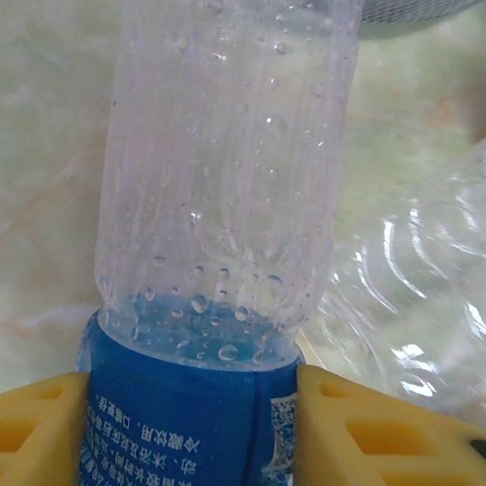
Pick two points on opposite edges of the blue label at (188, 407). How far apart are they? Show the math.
True size ≈ 3.9 cm
Endpoints: (87, 407), (294, 409)
Apparent size = sqrt((294 - 87)^2 + (409 - 407)^2) = 207 px
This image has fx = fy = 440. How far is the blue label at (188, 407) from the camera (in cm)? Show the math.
Depth = focal length * true size / apparent size = 440 * 3.9 / 207 = 8.3 cm
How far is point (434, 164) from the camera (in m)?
0.186
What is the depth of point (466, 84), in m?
0.189
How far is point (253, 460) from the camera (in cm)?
7.9
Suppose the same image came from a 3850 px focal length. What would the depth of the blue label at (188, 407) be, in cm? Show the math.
Depth = focal length * true size / apparent size = 3850 * 3.9 / 207 = 72.5 cm
